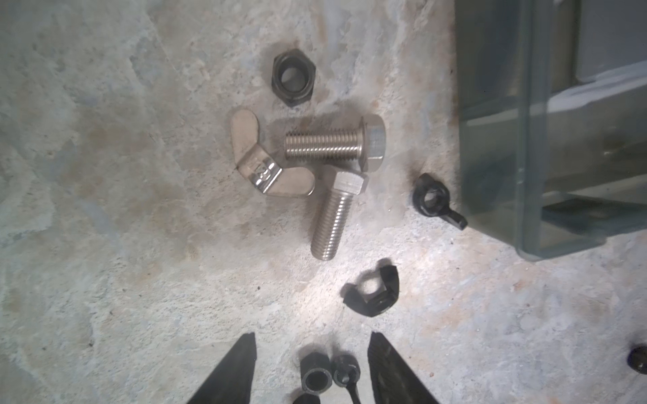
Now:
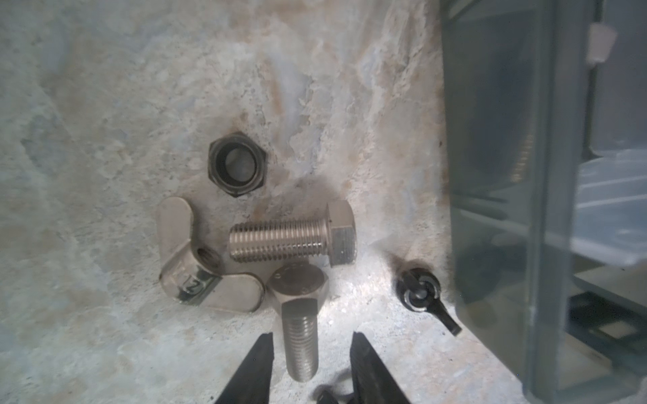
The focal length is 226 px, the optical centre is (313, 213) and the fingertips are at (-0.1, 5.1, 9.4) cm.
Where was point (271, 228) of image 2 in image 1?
[318, 134]
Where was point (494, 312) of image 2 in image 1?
[494, 207]
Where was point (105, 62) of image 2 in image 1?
out of view
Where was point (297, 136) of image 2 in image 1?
[336, 61]
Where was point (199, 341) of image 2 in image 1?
[252, 235]
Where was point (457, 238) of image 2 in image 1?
[463, 152]
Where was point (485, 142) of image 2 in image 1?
[487, 55]
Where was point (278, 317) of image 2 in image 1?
[316, 213]
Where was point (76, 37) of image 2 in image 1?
out of view
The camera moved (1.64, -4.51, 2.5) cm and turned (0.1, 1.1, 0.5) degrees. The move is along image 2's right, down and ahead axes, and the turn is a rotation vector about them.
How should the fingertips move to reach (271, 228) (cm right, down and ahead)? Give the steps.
In image 1: (318, 134)
Lens distortion: small, but non-square pixels can throw off triangulation
Depth by eye ≈ 9.0 cm
Right of the camera = (x - centre x) · depth / focal length = (271 - 313) · 9.0 / 226 = -1.7 cm
Down from the camera = (y - centre y) · depth / focal length = (228 - 213) · 9.0 / 226 = 0.6 cm
From the fingertips = (right, down, depth) - fingertips = (-1.7, 0.6, 9.0) - (-0.1, 5.1, 9.4) = (-1.6, -4.5, -0.4) cm
Would the fingertips close on that exact spot? no
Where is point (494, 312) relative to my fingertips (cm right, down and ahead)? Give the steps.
In image 1: (494, 207)
Lens distortion: small
With the camera's turn undone = (494, 207) rotated by (-0.1, -1.1, -0.5) degrees = (487, 206)
Disparity in y = 206 - 312 = -106 px
Pixels from centre = 206 - 213 = -7 px
Depth = (focal length · move down - pixels from centre · move ahead) / disparity = (226 · (-4.51) - (-7) · 2.5) / (-106) = (-1019.26 - (-17.5)) / (-106) = -1001.76 / (-106) = 9.5 cm
Right of the camera ≈ 7.7 cm
Down from the camera ≈ 3.9 cm
From the fingertips = (right, down, depth) - fingertips = (7.7, 3.9, 9.5) - (-0.1, 5.1, 9.4) = (7.8, -1.2, 0.1) cm
Would the fingertips close on that exact spot? no
